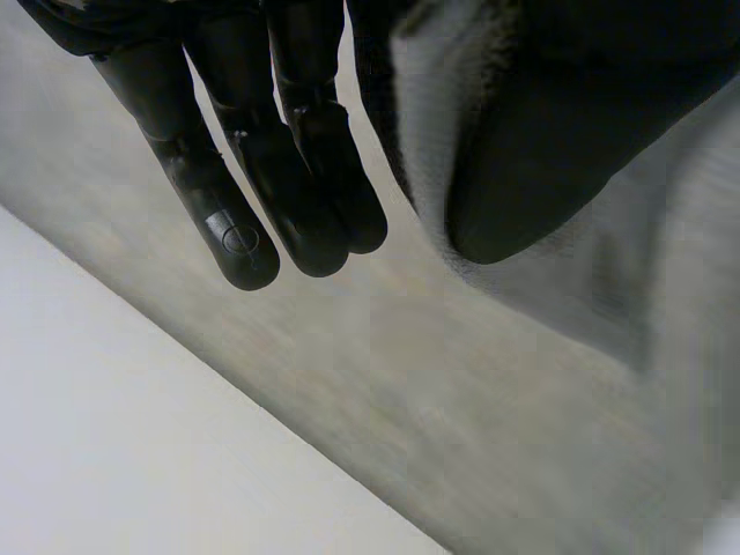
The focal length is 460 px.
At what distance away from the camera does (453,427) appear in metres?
0.569

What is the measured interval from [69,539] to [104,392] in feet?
0.636

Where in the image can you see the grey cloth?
(430, 128)

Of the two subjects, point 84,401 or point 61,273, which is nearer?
point 84,401

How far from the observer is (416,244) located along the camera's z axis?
597 mm

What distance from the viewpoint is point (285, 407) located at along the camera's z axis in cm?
64.6

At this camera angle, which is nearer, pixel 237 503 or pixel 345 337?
pixel 237 503

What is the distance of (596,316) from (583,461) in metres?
0.169

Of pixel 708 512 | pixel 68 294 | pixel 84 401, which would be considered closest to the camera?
pixel 708 512

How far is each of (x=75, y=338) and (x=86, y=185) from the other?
0.310 meters

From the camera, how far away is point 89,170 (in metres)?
0.801

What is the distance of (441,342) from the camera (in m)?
0.580

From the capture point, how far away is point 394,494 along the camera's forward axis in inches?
23.15

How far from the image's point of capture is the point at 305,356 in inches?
25.20

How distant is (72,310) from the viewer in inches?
27.04

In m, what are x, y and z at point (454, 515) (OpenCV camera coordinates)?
(0.104, 0.292, 0.562)

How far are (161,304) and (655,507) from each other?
723 millimetres

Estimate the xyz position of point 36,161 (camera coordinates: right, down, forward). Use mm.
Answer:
(-632, -227, 849)
